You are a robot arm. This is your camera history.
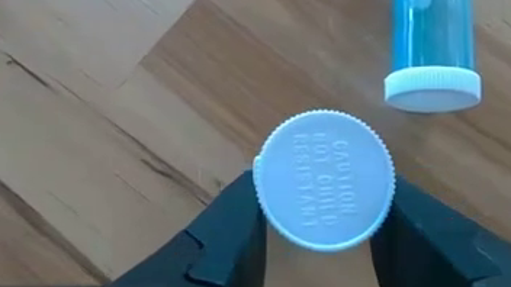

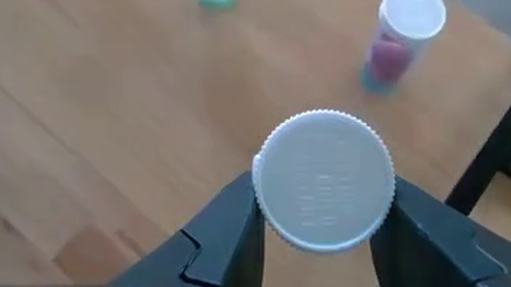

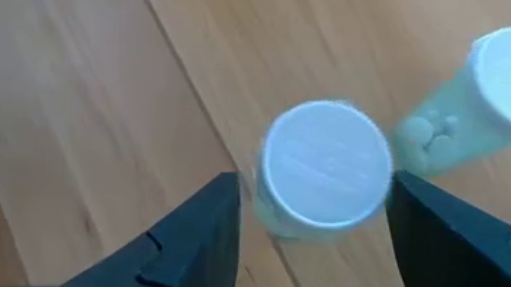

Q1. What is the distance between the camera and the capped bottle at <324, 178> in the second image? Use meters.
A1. 0.088 m

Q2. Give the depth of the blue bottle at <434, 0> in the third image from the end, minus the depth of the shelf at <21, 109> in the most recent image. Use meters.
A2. -0.164 m

